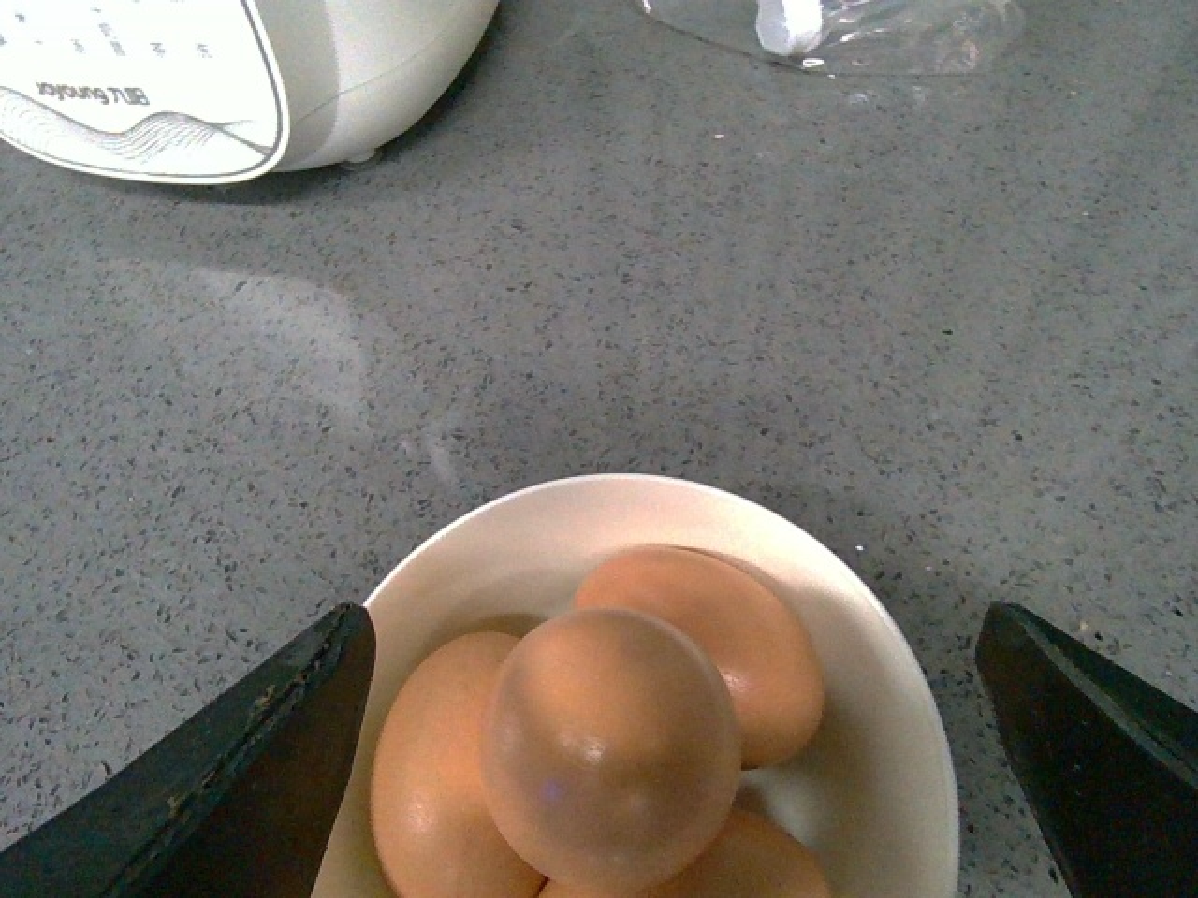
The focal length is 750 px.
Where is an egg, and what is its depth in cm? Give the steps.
Location: (759, 646)
Edge pixels: (625, 552), (815, 733)
Size in pixels = sqrt((815 - 625)^2 + (733 - 552)^2) = 262 px
Real size ≈ 5.2 cm
Distance from the camera = focal length * real size / size in pixels = 750 * 5.2 / 262 = 14.9 cm
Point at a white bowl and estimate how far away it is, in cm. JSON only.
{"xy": [476, 562], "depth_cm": 16.1}
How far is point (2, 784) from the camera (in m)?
0.184
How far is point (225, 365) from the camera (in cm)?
25.5
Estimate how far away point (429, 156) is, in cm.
31.2
